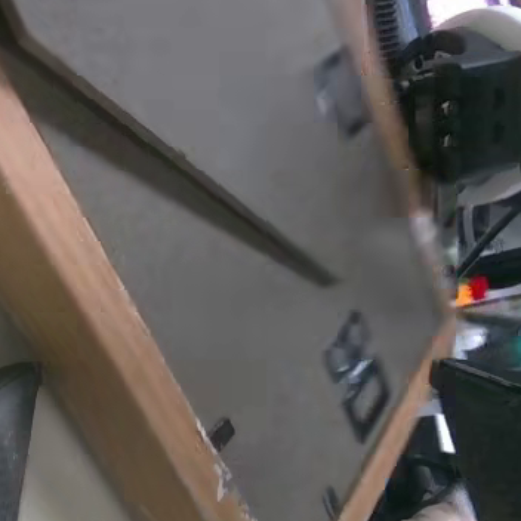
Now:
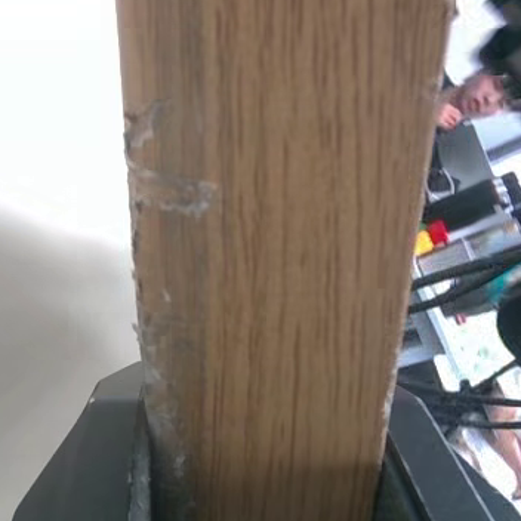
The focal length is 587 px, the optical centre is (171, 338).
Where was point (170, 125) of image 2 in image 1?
moved
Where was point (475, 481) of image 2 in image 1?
on the gripper
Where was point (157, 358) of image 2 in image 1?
moved
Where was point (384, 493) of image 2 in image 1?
on the gripper
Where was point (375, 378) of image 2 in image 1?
moved
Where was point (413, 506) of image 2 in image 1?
on the gripper
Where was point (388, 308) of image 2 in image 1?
moved
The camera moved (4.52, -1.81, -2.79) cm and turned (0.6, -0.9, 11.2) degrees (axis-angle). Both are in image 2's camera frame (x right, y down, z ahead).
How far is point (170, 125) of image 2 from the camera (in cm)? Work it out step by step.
Match in image 1: it moved, so can't triangulate
Depth by eye ≈ 5.4 cm
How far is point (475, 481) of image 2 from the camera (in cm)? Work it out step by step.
Match in image 1: it moves with the camera, so can't triangulate
Depth by eye ≈ 6.2 cm
